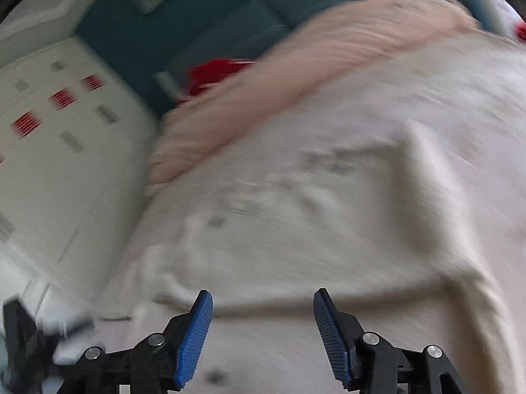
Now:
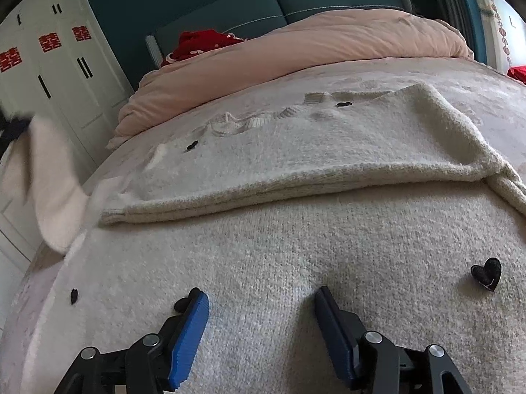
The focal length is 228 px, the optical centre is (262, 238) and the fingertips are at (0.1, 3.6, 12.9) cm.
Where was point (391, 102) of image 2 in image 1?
[376, 168]
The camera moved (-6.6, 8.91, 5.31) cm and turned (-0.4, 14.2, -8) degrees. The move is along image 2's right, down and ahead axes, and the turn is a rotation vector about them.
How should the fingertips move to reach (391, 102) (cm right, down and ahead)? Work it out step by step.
In image 1: (376, 168)
Lens distortion: too large to triangulate
Depth ≈ 19.3 cm
Right of the camera ≈ 14.6 cm
Down from the camera ≈ -15.4 cm
Offset = (right, down, depth) - fingertips = (14.6, -15.4, 19.3) - (0.1, 3.6, 12.9) = (14.5, -19.0, 6.4) cm
Is that point where the fingertips would close? no
